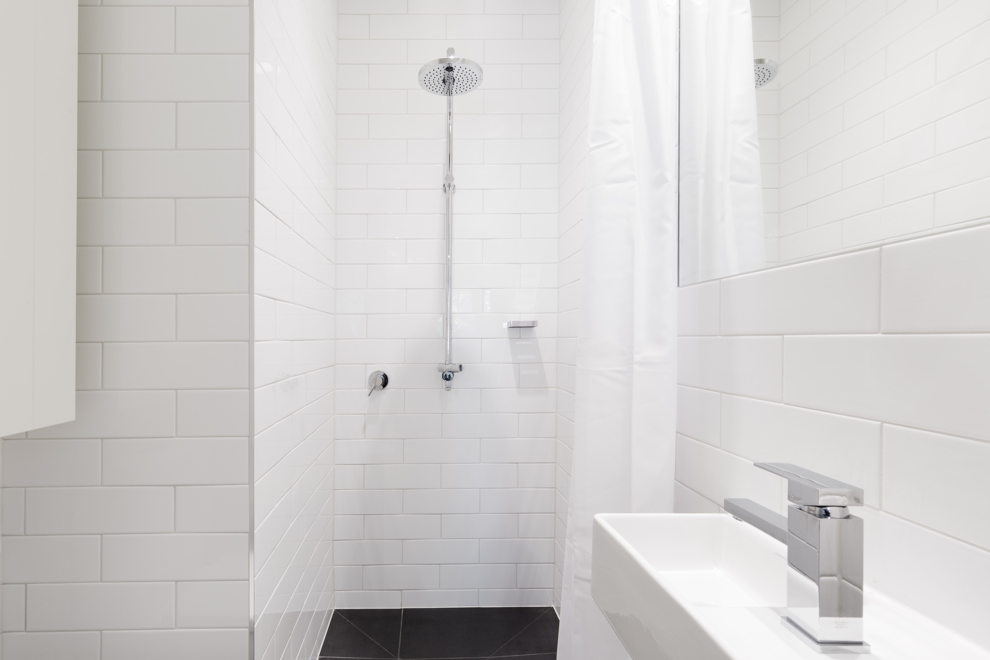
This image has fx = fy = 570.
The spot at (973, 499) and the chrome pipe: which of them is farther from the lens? the chrome pipe
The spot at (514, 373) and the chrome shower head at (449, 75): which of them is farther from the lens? the spot at (514, 373)
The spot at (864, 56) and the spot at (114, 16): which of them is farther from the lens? the spot at (114, 16)
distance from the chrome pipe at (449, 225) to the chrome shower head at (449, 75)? 1.8 ft
